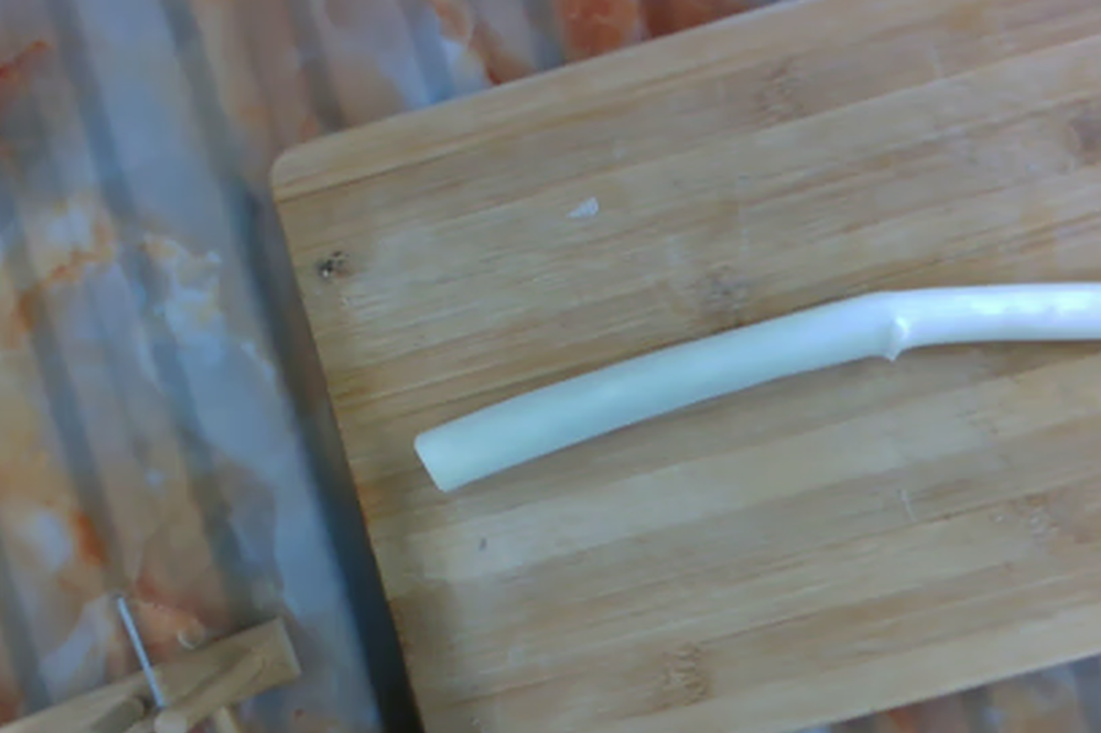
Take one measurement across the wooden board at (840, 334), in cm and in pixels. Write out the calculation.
Real span ≈ 23.5 cm
Endpoints: (756, 15), (934, 693)
Span in the image = √((934 − 756)² + (693 − 15)²) = 701 px
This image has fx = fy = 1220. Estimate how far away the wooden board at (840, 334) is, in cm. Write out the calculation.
Depth = focal length × real span ÷ span in the image = 1220 × 23.5 ÷ 701 = 40.9 cm
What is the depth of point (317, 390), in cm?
43.7
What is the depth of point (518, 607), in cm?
42.0
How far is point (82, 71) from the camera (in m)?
0.435
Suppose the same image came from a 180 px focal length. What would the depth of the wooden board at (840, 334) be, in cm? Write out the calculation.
Depth = focal length × real span ÷ span in the image = 180 × 23.5 ÷ 701 = 6.0 cm
